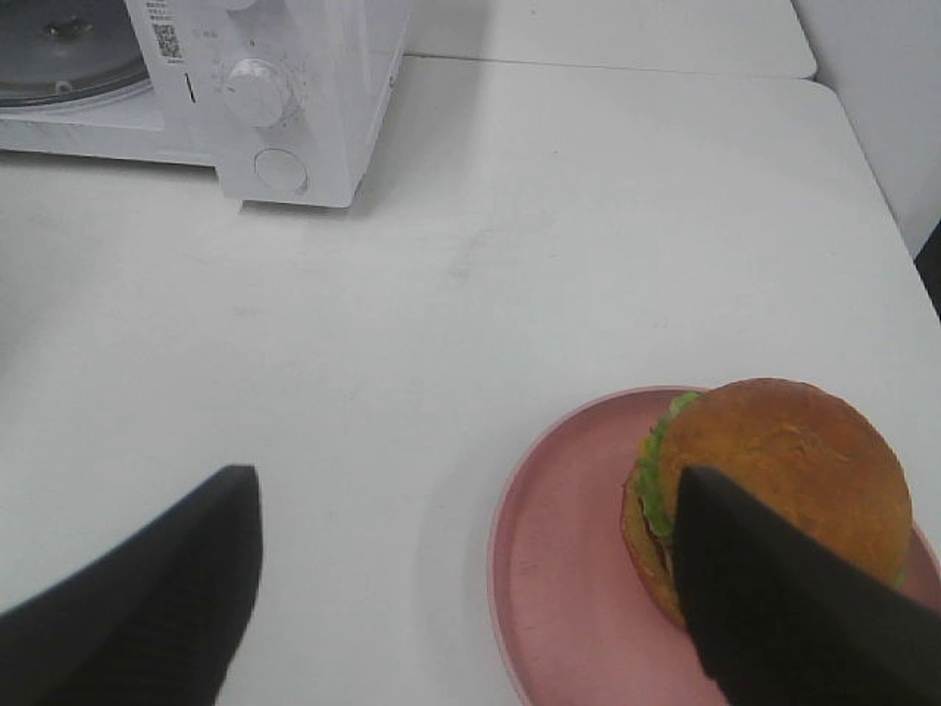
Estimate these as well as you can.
left or right of the gripper, the pink plate at pixel (582, 636)?
A. left
B. right
B. right

Relative to where the hand is now, is the round button at pixel (280, 169) left or right?
A. left
B. right
A. left

Does the end effector need a leftward or rightward shift to align with the burger at pixel (782, 437)?
A. right
B. left
A. right

Does the microwave at pixel (266, 91) appear on the left or right relative to the tool tip?
A. right
B. left
B. left

Looking through the gripper camera, what's the vertical distance between the gripper's aim line and the microwave at pixel (266, 91)?
A. down by 1.8 inches
B. up by 1.8 inches
B. up by 1.8 inches

What vertical offset, in the gripper frame, lies between the pink plate at pixel (582, 636) and the gripper's approach axis?
A. down by 6.9 inches
B. up by 6.9 inches
A. down by 6.9 inches

